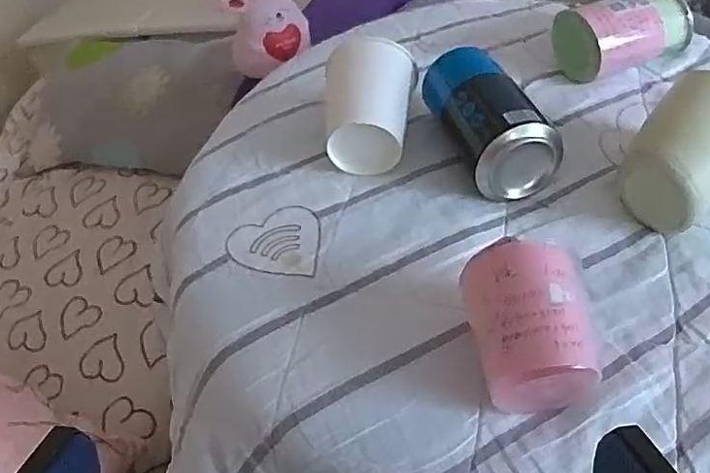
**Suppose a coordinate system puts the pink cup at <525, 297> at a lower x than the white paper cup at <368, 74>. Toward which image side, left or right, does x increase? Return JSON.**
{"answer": "left"}

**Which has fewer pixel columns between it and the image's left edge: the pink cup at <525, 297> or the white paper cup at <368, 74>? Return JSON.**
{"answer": "the white paper cup"}

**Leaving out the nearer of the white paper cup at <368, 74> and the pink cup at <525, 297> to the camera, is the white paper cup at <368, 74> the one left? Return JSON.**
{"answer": "yes"}

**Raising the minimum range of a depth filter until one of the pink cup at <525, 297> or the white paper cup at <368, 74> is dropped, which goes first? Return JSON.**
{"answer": "the pink cup"}

